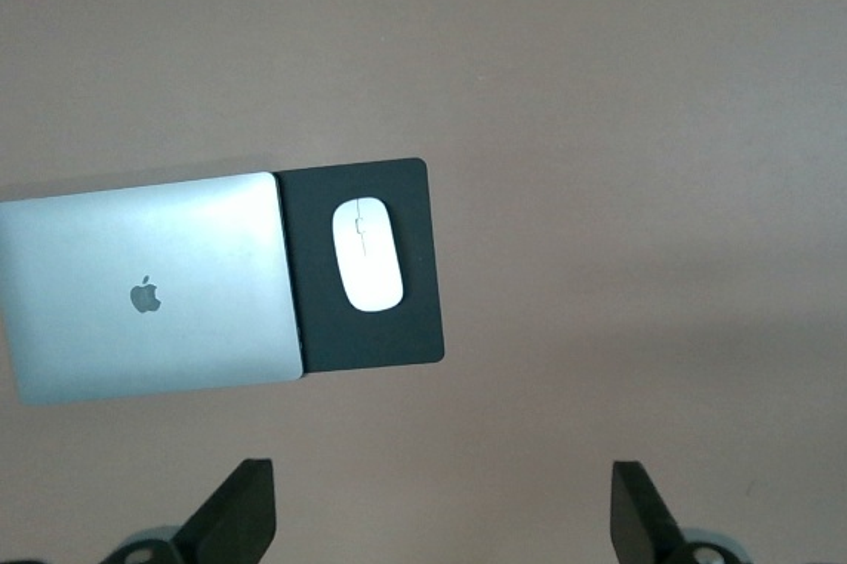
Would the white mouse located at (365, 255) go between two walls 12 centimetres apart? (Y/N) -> Y.
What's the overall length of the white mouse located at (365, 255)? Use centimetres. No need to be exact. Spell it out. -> Eleven centimetres.
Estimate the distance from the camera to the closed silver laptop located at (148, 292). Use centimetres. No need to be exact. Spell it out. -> Fifty-eight centimetres.
